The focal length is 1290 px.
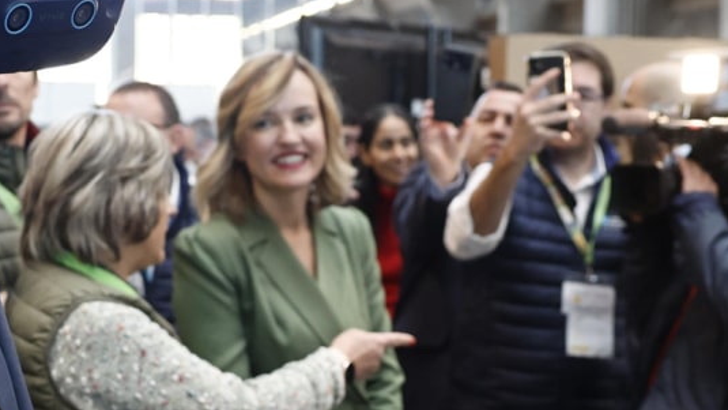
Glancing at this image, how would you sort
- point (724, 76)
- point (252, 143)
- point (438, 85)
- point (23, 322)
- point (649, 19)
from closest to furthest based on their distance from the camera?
point (23, 322) < point (252, 143) < point (438, 85) < point (724, 76) < point (649, 19)

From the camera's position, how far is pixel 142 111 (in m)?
3.81

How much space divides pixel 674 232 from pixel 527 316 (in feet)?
1.42

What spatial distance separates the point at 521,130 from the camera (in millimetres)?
2655

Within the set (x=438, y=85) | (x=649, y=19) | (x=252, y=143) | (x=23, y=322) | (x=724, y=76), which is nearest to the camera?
(x=23, y=322)

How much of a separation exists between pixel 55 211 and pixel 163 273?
4.84 ft

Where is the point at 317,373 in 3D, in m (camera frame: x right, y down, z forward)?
(-0.07, 0.27, 2.06)

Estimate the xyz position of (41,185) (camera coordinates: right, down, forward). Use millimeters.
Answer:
(-497, -29, 1971)

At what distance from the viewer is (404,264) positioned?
319 centimetres

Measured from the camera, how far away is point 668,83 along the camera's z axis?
316cm

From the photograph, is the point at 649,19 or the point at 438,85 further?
the point at 649,19

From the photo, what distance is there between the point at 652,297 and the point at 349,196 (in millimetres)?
688

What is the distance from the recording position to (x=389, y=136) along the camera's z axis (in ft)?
13.7

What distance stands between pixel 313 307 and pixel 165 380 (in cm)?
62

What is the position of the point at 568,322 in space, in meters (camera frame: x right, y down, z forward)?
(0.45, 0.26, 2.82)

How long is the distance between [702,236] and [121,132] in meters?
1.10

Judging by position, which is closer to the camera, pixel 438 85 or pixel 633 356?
pixel 633 356

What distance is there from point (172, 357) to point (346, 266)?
2.66ft

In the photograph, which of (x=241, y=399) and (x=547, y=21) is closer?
(x=241, y=399)

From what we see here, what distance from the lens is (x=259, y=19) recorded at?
19.6 metres

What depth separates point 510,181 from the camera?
107 inches

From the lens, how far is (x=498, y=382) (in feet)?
9.18

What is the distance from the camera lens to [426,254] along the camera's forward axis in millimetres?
3149
